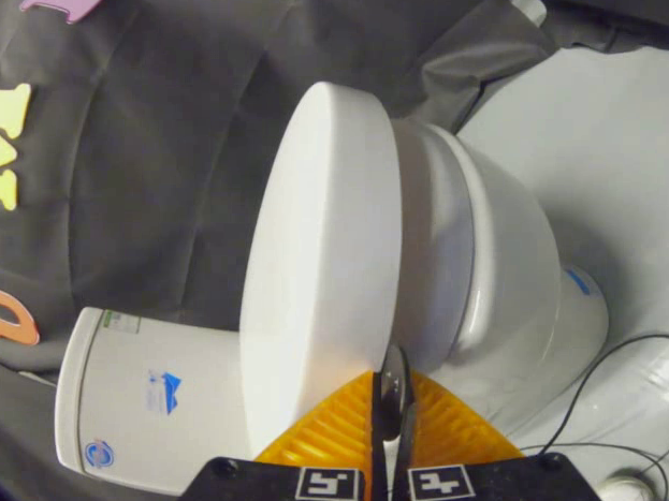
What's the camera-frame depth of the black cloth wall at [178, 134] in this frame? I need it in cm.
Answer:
79.4cm
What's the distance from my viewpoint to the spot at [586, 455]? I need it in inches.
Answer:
9.6in
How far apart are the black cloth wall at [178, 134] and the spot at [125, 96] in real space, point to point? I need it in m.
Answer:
0.207m
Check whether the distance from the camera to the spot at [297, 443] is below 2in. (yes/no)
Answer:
no
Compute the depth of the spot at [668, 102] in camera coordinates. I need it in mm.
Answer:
269mm
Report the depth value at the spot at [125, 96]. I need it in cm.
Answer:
66.9cm
